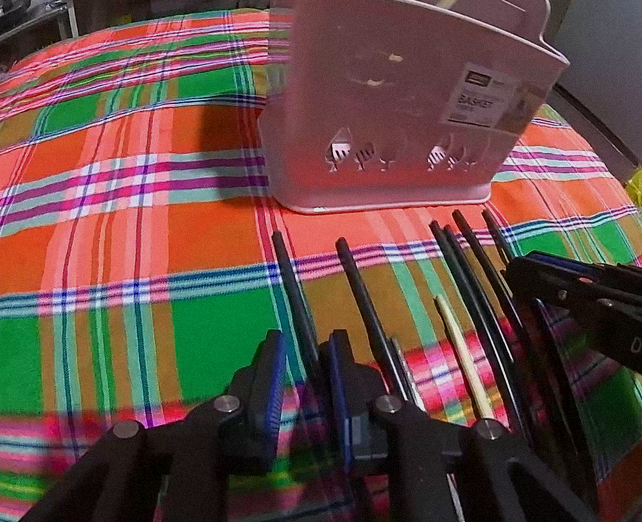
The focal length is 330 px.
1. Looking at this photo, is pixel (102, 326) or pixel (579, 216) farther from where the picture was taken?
Pixel (579, 216)
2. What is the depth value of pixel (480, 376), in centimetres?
Roughly 13.1 centimeters
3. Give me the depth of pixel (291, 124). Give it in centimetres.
Roughly 13.1 centimeters
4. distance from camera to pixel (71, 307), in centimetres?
Roughly 11.2 centimeters
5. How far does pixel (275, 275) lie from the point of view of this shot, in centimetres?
Roughly 14.2 centimeters
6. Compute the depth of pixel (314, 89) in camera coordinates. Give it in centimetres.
Roughly 11.4 centimeters
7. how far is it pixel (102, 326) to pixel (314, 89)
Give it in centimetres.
Roughly 12.7 centimeters
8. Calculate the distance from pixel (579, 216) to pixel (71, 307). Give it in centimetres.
Roughly 34.2 centimeters
